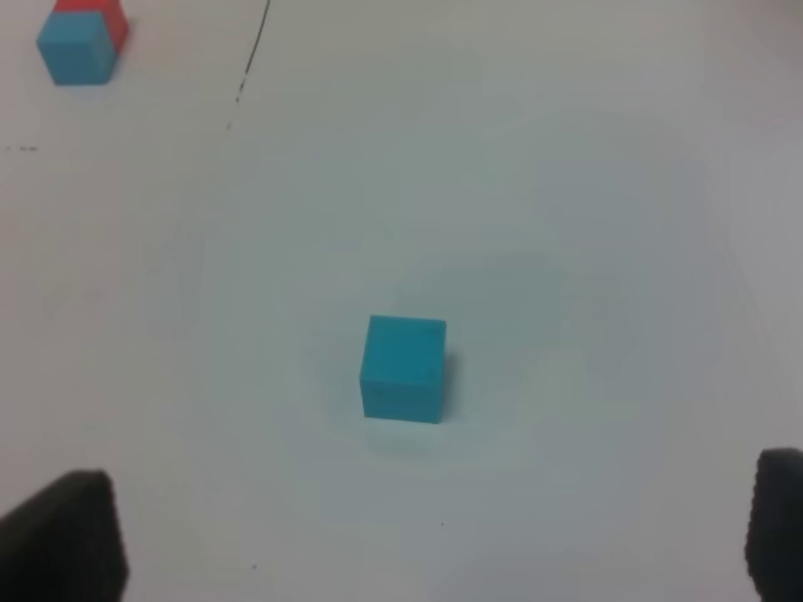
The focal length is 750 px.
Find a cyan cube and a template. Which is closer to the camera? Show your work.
Cyan cube: pixel (404, 368), depth: about 39.6 cm
Template: pixel (82, 39), depth: about 59.0 cm
Depths: 39.6 < 59.0
Closer: cyan cube
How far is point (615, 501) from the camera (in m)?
0.387
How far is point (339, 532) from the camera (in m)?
0.382
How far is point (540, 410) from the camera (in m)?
0.421
